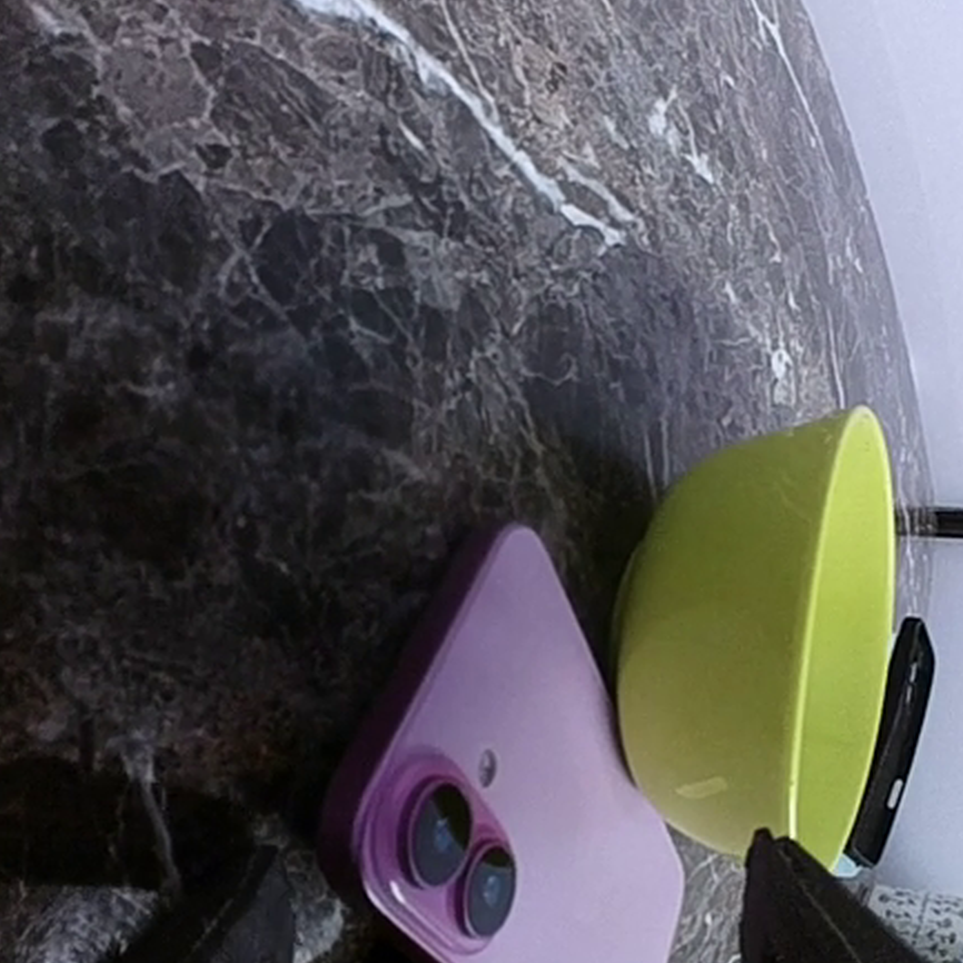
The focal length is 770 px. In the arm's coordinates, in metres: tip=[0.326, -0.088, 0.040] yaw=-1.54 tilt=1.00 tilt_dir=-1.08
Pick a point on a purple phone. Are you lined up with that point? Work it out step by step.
Purple phone: pixel (499, 817)
Where the gripper would land if lowered straight down: (461, 867)
Offset right in the image ≈ 0.015 m
Offset up in the image ≈ 0.001 m
Image right, in the arm's axes = (cos(yaw), sin(yaw)) = (cos(-1.54), sin(-1.54)) = (0.031, -1.000)
Image up, in the arm's axes = (-sin(yaw), cos(yaw)) = (1.000, 0.031)
Move = offset right · image right + offset up · image up = 0.015 · (0.031, -1.000) + 0.001 · (1.000, 0.031) = (0.001, -0.015) m
Goal = tip + move = (0.326, -0.088) + (0.001, -0.015) = (0.327, -0.103) m
Length of the move = √(0.001² + (-0.015)²) = 0.015 m
Lined up (within 0.02 m)? 0.015 < 0.02, so yes
